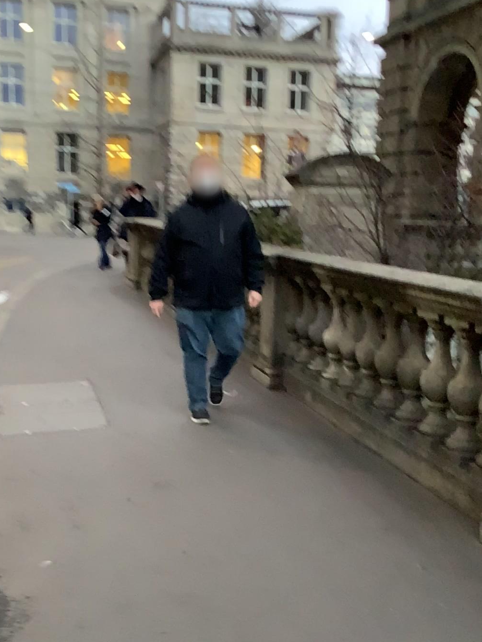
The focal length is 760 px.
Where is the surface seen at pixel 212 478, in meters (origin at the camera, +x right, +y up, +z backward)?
(-0.15, -0.83, -3.97)

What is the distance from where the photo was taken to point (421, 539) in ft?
10.7

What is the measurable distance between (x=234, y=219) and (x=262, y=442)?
1450 millimetres

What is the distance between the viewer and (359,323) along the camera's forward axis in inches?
186

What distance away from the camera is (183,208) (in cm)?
491

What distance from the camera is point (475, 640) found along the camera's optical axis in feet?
8.23

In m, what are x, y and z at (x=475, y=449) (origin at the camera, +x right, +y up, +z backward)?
(1.11, -0.61, -3.61)

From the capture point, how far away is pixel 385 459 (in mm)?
4257

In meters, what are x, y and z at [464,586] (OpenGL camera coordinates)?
(0.85, -1.01, -2.86)

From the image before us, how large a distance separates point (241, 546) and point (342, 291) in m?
2.19

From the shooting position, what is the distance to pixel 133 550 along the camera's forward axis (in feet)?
10.3

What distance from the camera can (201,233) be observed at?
4.87 meters

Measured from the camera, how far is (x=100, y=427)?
4.84 metres

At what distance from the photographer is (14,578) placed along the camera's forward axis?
2887 mm
